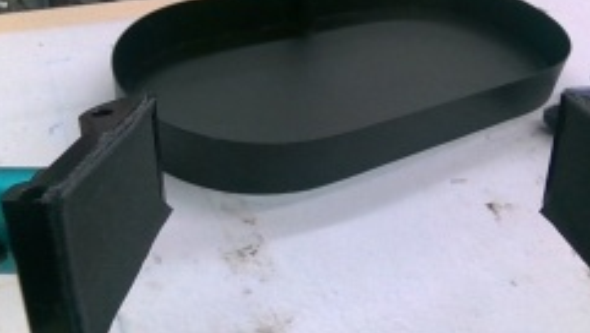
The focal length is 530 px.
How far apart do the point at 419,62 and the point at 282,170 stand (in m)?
0.17

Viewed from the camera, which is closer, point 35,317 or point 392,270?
point 35,317

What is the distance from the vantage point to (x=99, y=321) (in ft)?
0.26

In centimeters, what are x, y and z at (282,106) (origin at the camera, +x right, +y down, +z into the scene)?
(-0.7, -3.4, 30.0)

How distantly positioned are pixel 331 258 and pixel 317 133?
0.08 metres

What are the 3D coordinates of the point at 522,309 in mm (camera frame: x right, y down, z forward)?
(89, 56, 210)

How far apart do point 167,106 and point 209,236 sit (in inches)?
3.80

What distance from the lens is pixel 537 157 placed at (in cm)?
28.5

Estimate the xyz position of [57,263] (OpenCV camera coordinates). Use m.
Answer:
(-0.030, 0.012, 0.069)

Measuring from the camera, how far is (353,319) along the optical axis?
0.661 feet

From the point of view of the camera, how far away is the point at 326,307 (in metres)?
0.20

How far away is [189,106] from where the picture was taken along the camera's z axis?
29.3 centimetres

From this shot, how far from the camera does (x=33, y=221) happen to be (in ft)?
0.22

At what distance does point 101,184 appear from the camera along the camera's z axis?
78 millimetres

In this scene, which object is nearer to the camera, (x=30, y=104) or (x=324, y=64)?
(x=30, y=104)

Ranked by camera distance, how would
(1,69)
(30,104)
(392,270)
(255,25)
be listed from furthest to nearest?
(255,25) > (1,69) > (30,104) > (392,270)

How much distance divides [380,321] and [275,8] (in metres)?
0.23

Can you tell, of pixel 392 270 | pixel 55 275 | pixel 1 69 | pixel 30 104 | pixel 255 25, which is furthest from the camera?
pixel 255 25

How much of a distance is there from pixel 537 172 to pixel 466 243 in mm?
73

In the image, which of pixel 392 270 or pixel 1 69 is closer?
pixel 392 270

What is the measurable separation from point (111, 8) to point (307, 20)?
14.6 cm

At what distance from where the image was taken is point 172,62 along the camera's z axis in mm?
323

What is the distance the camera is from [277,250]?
8.77 inches
